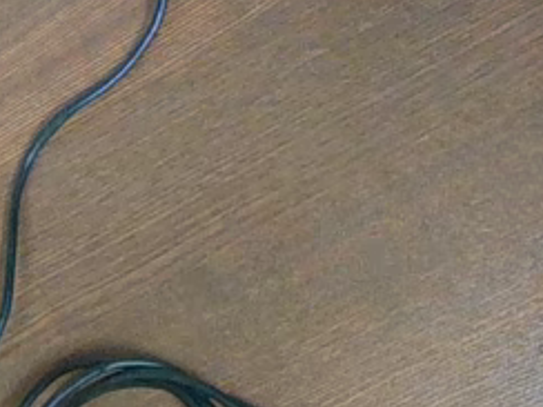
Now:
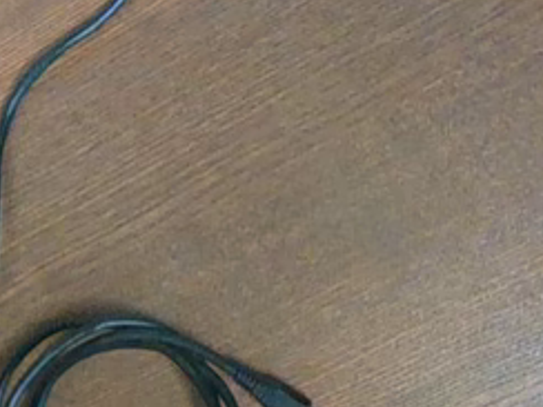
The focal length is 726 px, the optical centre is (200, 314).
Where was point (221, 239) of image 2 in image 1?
[225, 283]
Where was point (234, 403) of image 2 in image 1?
out of view
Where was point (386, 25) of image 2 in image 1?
[378, 84]
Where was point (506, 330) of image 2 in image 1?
[497, 368]
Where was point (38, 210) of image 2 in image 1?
[53, 256]
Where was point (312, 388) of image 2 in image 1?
out of view
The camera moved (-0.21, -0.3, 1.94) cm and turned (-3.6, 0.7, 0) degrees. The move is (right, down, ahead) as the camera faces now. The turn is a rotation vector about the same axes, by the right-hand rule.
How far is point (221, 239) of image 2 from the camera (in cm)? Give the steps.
Match in image 1: (225, 283)
Lens distortion: small
Without the rotation = (225, 283) rotated by (3.6, -0.7, 0) degrees = (216, 237)
Parallax in x = 216 - 221 = -5 px, too small to triangulate
Depth by eye ~ 36.6 cm
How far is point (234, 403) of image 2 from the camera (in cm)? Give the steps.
Match in image 1: out of view, so can't triangulate
Depth by eye ~ 35.9 cm
